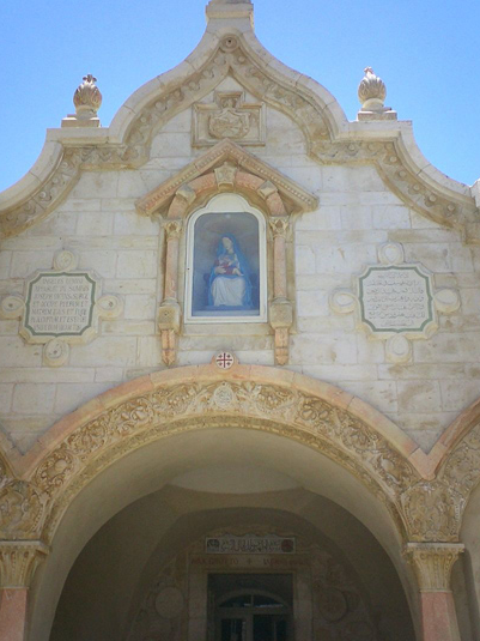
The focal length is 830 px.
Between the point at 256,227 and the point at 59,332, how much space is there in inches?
96.5

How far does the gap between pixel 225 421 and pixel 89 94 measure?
431 cm

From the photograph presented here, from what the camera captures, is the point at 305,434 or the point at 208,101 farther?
the point at 208,101

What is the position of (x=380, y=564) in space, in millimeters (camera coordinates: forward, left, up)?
(11346, -1884, -3284)

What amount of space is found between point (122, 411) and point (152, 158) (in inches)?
121

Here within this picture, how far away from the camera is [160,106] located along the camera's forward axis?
32.1 feet

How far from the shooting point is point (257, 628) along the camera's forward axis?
39.2 feet

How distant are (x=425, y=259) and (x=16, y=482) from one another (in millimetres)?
4717

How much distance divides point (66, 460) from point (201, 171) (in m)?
3.50

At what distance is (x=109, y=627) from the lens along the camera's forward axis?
448 inches

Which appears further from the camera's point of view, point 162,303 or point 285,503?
point 285,503

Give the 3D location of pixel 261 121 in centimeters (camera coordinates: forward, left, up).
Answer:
(964, -25, 231)

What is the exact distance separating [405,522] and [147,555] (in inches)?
196

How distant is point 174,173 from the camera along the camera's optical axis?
30.9ft

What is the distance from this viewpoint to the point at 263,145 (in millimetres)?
9521

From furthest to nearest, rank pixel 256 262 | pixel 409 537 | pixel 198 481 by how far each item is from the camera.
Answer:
1. pixel 198 481
2. pixel 256 262
3. pixel 409 537

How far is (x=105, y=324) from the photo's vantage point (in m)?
8.60

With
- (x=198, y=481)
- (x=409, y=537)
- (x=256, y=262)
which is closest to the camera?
(x=409, y=537)

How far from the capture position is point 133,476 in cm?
922

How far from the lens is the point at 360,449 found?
797 cm

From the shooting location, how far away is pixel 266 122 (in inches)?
381

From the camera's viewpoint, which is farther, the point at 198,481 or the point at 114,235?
the point at 198,481

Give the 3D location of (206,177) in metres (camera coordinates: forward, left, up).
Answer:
(9.26, 0.37, 1.59)
